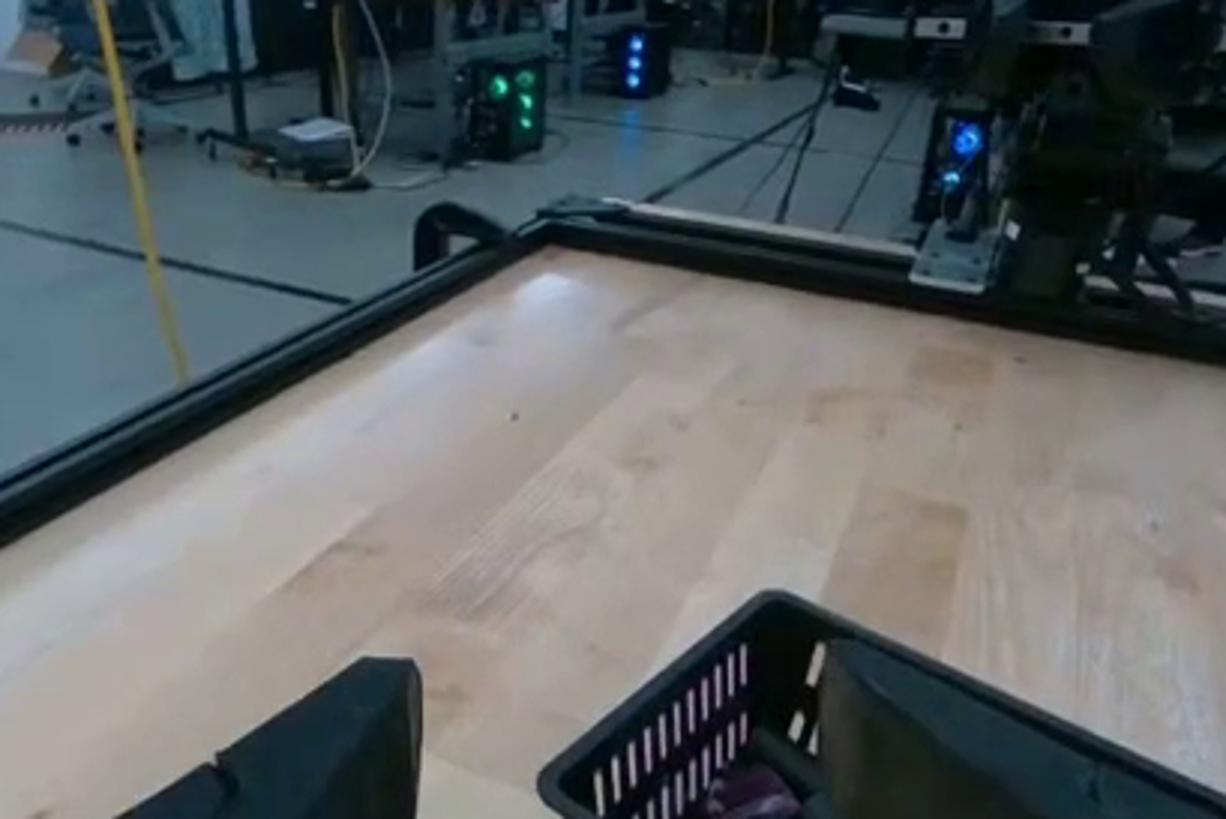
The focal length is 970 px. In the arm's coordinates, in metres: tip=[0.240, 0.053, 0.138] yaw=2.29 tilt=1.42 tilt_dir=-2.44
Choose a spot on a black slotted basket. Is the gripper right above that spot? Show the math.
Black slotted basket: at (621, 784)
Going straight down, the gripper lands: below the picture
Offset right in the picture ≈ 0.021 m
Offset up in the picture ≈ 0.095 m
Picture right, in the arm's axes = (cos(yaw), sin(yaw)) = (cos(2.29), sin(2.29)) = (-0.659, 0.752)
Picture up, in the arm's axes = (-sin(yaw), cos(yaw)) = (-0.752, -0.659)
Move = offset right * picture right + offset up * picture up = 0.021 * (-0.659, 0.752) + 0.095 * (-0.752, -0.659) = (-0.085, -0.047) m
Goal = tip + move = (0.240, 0.053) + (-0.085, -0.047) = (0.155, 0.006) m
Length of the move = sqrt((-0.085)^2 + (-0.047)^2) = 0.097 m
Lined up (within 0.02 m)? 0.097 >= 0.02, so no
